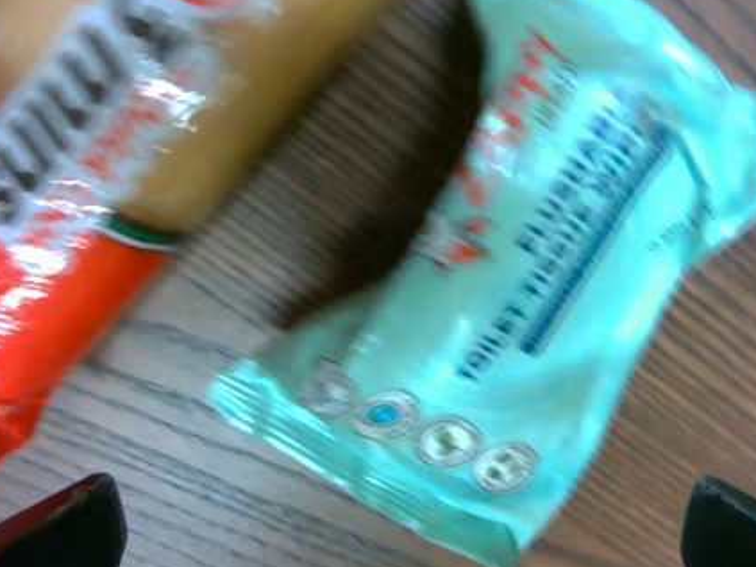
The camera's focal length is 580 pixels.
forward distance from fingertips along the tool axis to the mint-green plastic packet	1.9 cm.
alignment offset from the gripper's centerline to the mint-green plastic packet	Right by 0.7 cm, up by 1.0 cm.
